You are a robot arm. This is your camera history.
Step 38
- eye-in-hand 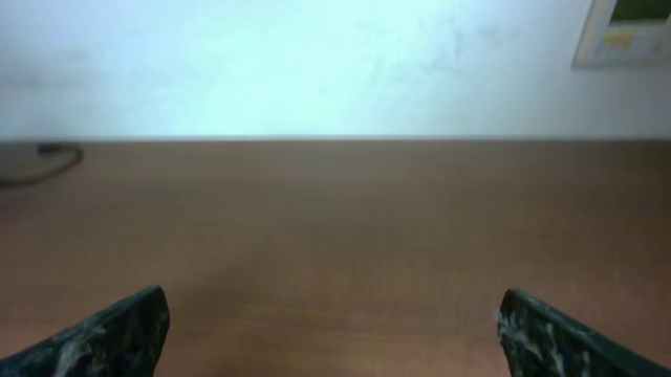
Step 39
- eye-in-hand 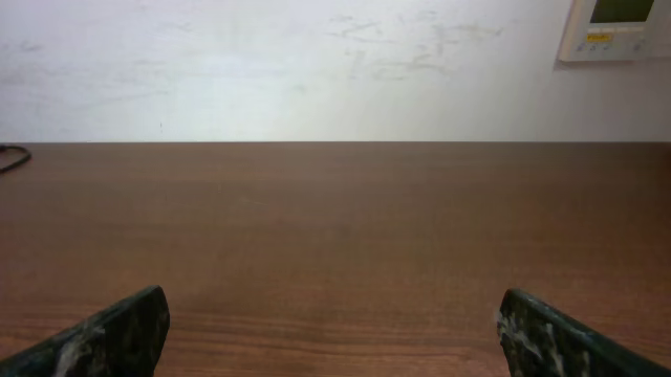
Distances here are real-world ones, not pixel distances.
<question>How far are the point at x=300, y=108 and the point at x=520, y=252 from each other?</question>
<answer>Looks like 415 millimeters.</answer>
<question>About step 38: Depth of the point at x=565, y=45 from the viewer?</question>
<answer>Close to 546 millimeters.</answer>
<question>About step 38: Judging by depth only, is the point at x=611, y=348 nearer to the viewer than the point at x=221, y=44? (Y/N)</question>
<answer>Y</answer>
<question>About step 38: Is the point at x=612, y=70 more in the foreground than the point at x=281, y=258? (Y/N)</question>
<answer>N</answer>
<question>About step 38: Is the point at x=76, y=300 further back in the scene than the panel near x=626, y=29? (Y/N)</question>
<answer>N</answer>
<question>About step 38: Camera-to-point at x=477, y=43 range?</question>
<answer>Around 558 millimeters.</answer>
